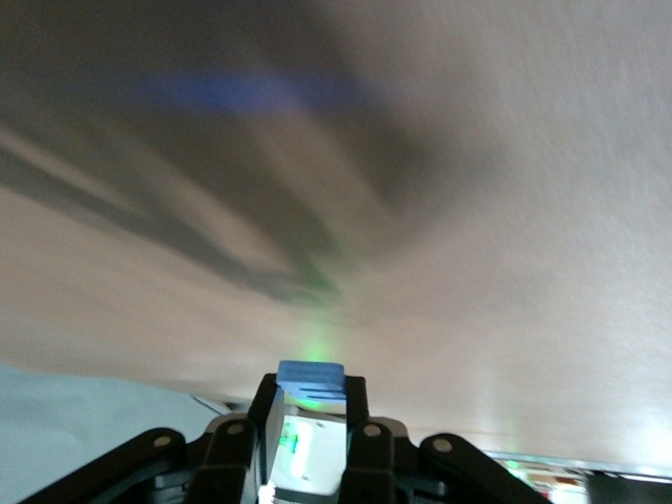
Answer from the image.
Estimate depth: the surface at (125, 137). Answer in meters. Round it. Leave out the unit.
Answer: 0.09
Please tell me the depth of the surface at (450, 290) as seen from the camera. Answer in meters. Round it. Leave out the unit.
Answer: 0.14
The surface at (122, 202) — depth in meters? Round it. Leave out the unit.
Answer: 0.11
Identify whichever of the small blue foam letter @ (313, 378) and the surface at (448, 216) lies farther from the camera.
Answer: small blue foam letter @ (313, 378)
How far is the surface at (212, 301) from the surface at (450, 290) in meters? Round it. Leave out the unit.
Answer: 0.11
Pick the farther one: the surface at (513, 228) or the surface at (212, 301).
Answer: surface at (212, 301)
